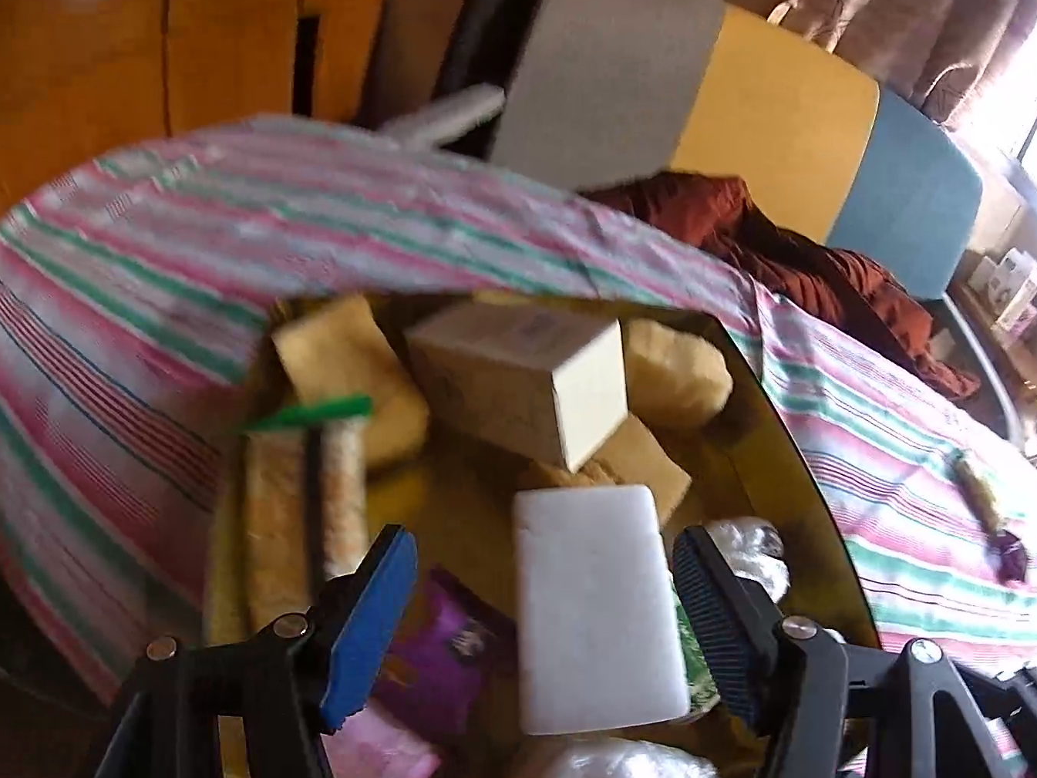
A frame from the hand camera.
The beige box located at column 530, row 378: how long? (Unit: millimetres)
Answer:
Around 109 millimetres long.
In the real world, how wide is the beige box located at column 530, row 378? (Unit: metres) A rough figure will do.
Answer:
I'd say 0.07 metres.
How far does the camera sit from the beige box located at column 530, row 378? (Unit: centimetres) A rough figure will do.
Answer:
Roughly 19 centimetres.
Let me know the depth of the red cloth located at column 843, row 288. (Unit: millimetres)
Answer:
Looks like 540 millimetres.
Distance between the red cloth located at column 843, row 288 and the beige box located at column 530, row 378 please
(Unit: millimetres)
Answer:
My estimate is 565 millimetres.
